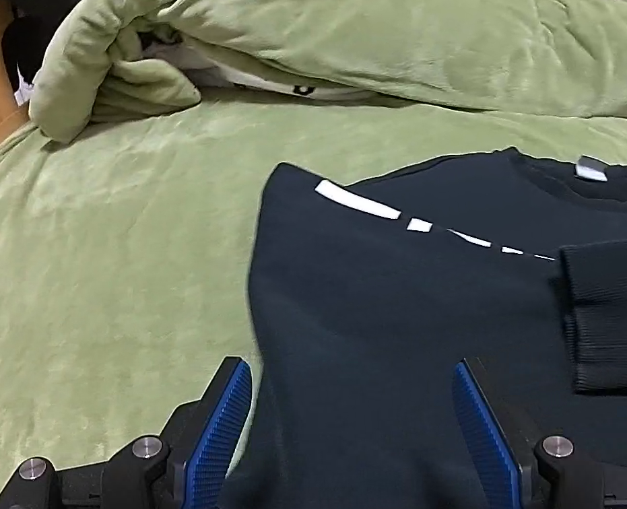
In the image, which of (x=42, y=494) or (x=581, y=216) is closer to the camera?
(x=42, y=494)

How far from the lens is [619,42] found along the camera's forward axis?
398 millimetres

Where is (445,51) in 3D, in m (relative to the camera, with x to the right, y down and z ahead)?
(0.157, -0.251, 0.447)

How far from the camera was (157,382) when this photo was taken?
0.237 meters

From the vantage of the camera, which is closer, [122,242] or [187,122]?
[122,242]

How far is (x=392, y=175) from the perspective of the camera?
1.186ft

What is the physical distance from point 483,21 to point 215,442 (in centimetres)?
56.0

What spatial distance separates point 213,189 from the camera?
0.381 metres

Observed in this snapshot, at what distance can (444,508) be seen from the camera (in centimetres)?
15.0

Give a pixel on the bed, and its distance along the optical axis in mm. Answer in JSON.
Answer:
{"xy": [56, 264], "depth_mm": 333}

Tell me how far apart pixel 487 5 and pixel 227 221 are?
454 mm

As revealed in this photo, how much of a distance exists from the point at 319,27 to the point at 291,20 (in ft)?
0.116

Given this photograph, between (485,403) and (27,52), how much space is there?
85.3 centimetres

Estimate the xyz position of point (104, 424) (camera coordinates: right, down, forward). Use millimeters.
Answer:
(-131, 103, 217)

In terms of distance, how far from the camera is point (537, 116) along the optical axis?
0.425 meters

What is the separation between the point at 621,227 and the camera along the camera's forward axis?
0.911ft

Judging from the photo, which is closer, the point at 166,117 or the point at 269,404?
the point at 269,404

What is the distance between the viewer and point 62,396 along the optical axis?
0.232 m
